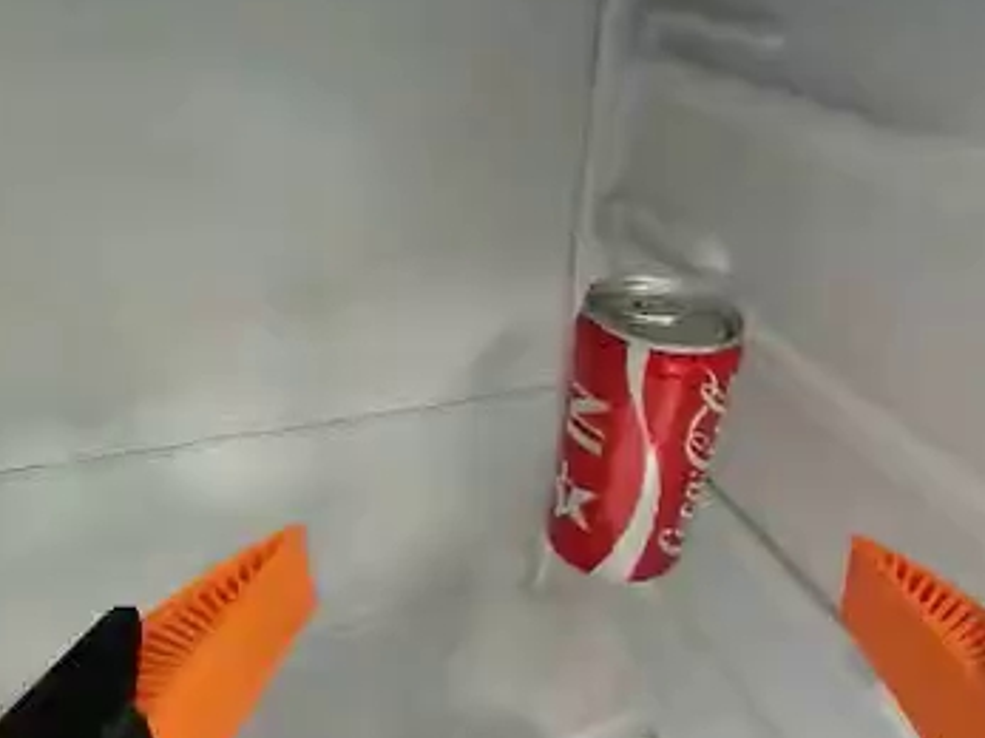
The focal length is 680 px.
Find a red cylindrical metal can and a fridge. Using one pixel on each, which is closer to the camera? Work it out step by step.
Red cylindrical metal can: pixel (659, 342), depth ~ 20.5 cm
Fridge: pixel (174, 86), depth ~ 23.5 cm
Compare the depths: 20.5 < 23.5
Closer: red cylindrical metal can
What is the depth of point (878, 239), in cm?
21.4
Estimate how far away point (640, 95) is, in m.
0.300
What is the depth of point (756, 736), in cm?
29.9
